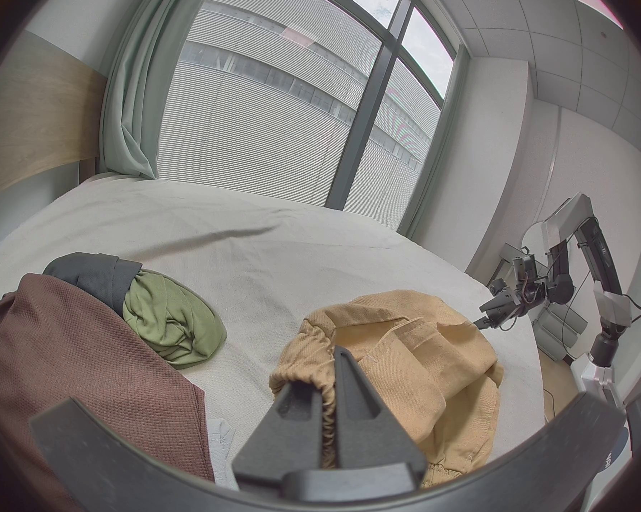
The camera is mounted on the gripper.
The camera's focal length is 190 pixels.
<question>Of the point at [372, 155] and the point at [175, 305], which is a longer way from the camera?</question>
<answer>The point at [372, 155] sits farther back.</answer>
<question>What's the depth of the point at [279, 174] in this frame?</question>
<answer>Maybe 1194 mm.</answer>
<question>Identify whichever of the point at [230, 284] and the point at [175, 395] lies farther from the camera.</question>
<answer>The point at [230, 284] is the more distant one.</answer>
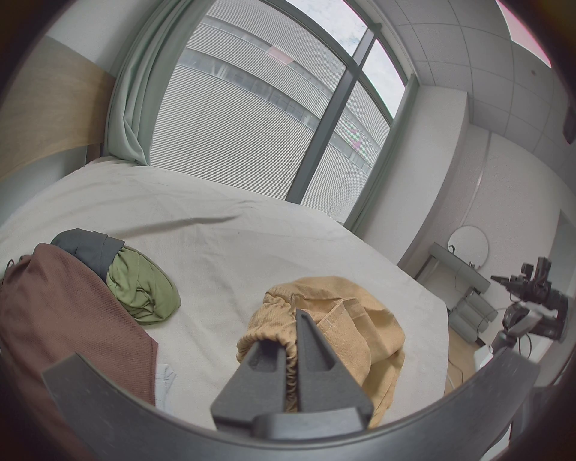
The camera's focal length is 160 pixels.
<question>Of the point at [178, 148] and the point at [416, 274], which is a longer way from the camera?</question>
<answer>The point at [416, 274] sits farther back.</answer>
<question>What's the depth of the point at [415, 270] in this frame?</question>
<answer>Maybe 1949 mm.</answer>
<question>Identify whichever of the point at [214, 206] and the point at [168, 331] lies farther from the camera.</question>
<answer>The point at [214, 206] is the more distant one.</answer>
